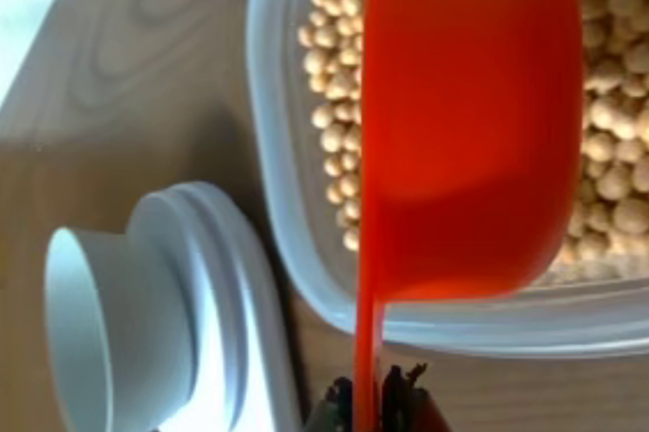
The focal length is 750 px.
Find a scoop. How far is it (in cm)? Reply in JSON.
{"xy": [470, 63], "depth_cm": 9.5}
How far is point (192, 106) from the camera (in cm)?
45.1
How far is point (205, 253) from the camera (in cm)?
36.1
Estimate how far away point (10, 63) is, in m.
0.835
